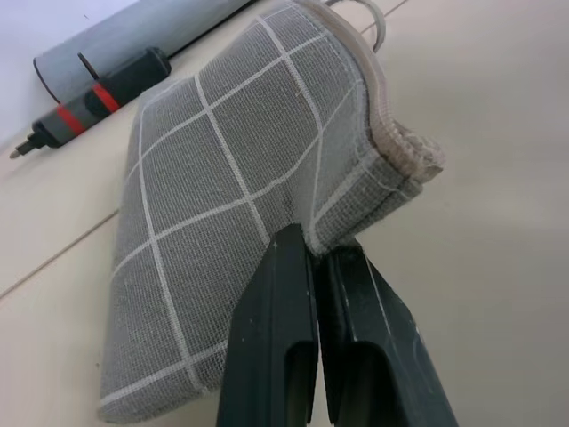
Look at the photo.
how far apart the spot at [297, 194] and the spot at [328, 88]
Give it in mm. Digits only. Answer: 34
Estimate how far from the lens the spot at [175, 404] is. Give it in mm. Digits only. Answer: 90
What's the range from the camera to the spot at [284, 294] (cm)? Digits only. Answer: 6.3
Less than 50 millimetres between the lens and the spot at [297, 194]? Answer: No.
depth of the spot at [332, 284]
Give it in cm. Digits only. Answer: 6.7
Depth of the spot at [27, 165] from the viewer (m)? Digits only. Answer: 0.416
